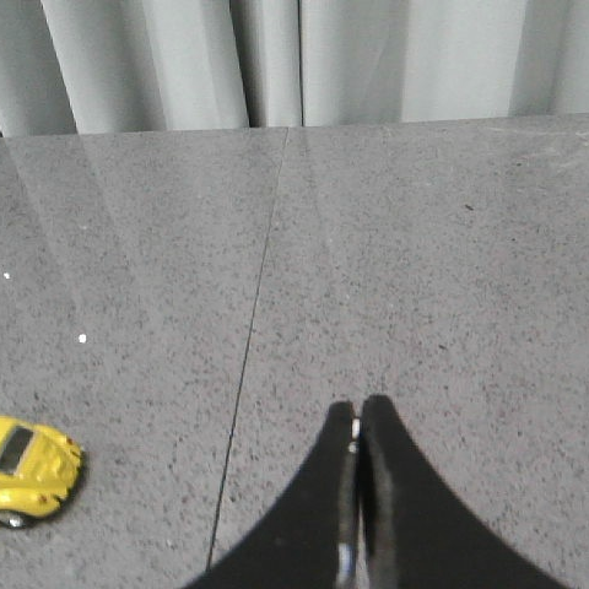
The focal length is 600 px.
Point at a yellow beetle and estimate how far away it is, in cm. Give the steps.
Pixel: (22, 465)
Opposite edges: (16, 528), (25, 422)
Size in pixels = sqrt((25 - 16)^2 + (528 - 422)^2) = 106 px
True size: about 4.9 cm
Depth = focal length * true size / size in pixels = 600 * 4.9 / 106 = 27.7 cm
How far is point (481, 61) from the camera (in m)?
0.630
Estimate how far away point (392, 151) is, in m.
0.596
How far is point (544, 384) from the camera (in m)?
0.346
